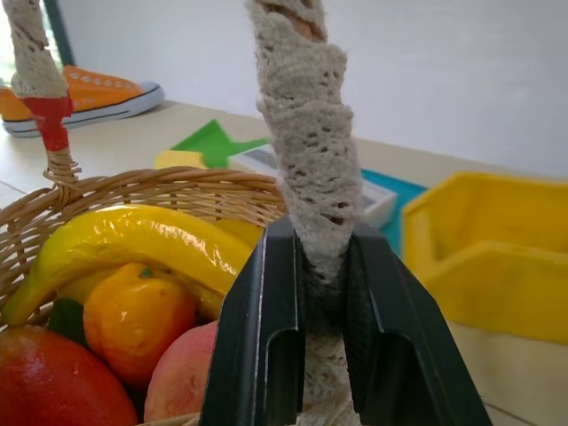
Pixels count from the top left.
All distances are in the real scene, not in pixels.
How far is it from the spot at (177, 343) over to the spot at (329, 388)? Answer: 10.3 cm
Work out how far the spot at (495, 351) is from the camera's viewpoint. Answer: 23.8 cm
Along the viewing direction, how far away is the spot at (77, 377)? Answer: 15.7 cm
